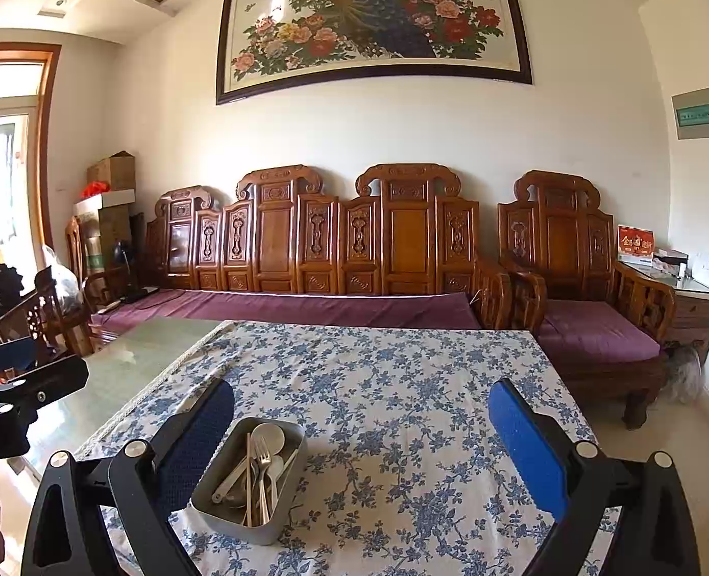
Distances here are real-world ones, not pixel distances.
Find the distance between the spot at pixel (x=384, y=68) and the spot at pixel (x=173, y=208). No need to be exact. Reply in plain English.
=> Around 1.6 m, point to point.
Find the real distance, not the image one, between the spot at pixel (x=177, y=110) and the spot at pixel (x=560, y=105). No need to be exact. Reply in plain English.
=> They're about 2.4 m apart.
Identify the one closer to the camera: the spot at pixel (x=311, y=549) or the spot at pixel (x=173, y=208). Reply in plain English.
=> Pretty sure it's the spot at pixel (x=311, y=549).
Taking the spot at pixel (x=516, y=334) as the closer one, how much farther is the spot at pixel (x=177, y=110)? No need to be exact. Reply in plain English.
=> The spot at pixel (x=177, y=110) is 0.8 m farther back.
The spot at pixel (x=548, y=249) from the spot at pixel (x=311, y=549), distance? No need to be exact. Reply in plain English.
=> 1.6 m
Is the spot at pixel (x=560, y=105) in excess of 0.77 m from the lens?
=> Yes
How far from the camera would you say the spot at pixel (x=548, y=249) is? No need to be exact. Reply in plain English.
=> Looks like 1.4 m.
